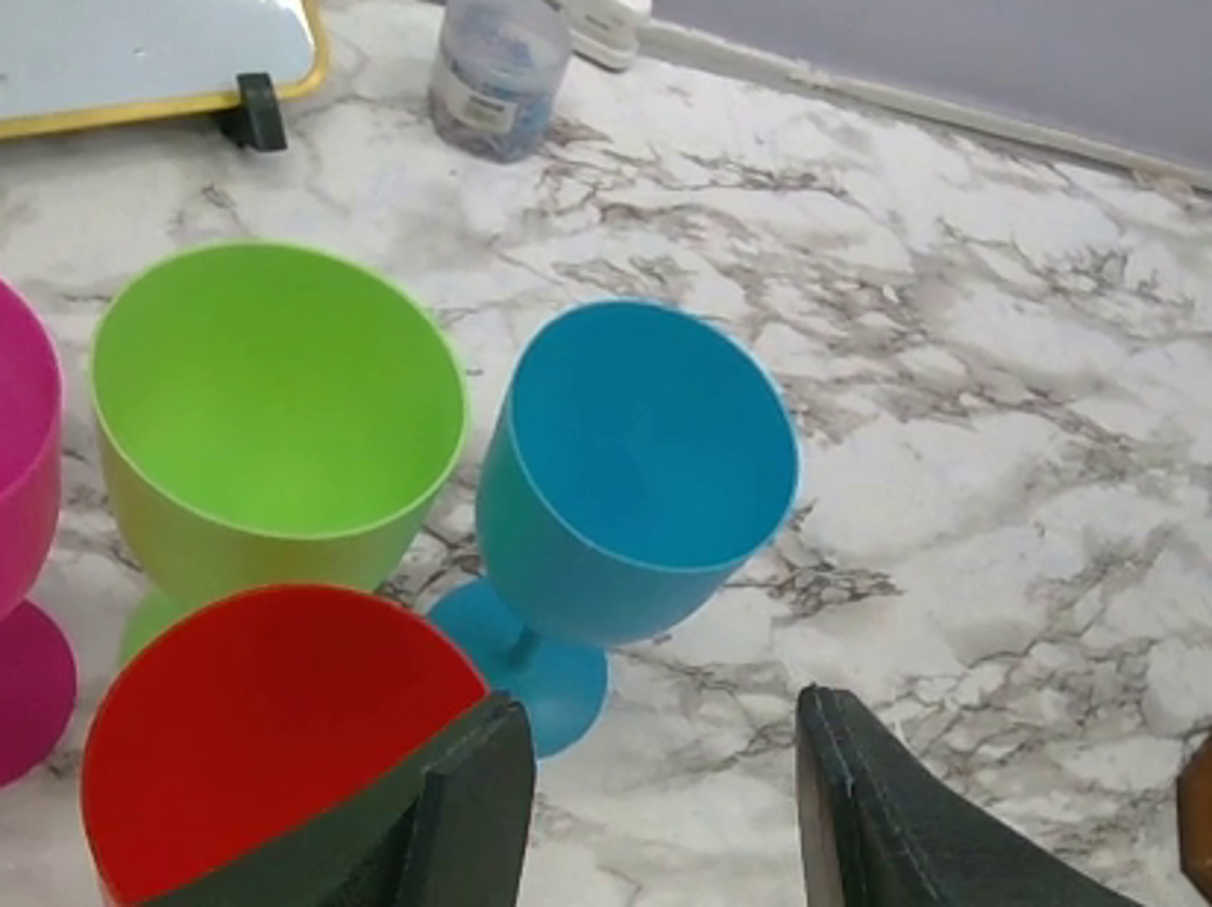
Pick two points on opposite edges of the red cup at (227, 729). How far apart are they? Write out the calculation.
Actual span ≈ 7.5 cm
Endpoints: (83, 814), (418, 618)
Span in pixels = √((418 - 83)² + (814 - 618)²) = 388 px
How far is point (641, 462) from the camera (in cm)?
36.4
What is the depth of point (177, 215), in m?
0.468
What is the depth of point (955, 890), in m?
0.081
